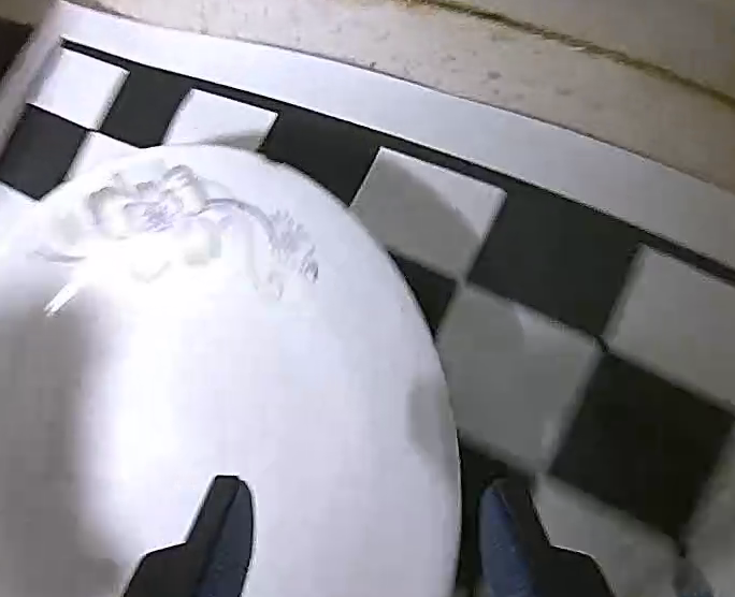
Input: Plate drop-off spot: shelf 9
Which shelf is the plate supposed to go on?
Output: Shelf 9
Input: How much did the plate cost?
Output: I can't tell from the photo.
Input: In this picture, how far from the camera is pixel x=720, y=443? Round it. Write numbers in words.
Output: Sixteen centimetres.
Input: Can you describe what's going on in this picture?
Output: A large white plate with a pale floral decoration sits on a black and white checkered surface with a white border. The two dark tips of a gripper reach in from the bottom, and a beige surface shows along the top.
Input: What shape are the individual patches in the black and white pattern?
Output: Squares
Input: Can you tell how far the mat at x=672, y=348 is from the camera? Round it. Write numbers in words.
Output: Seventeen centimetres.
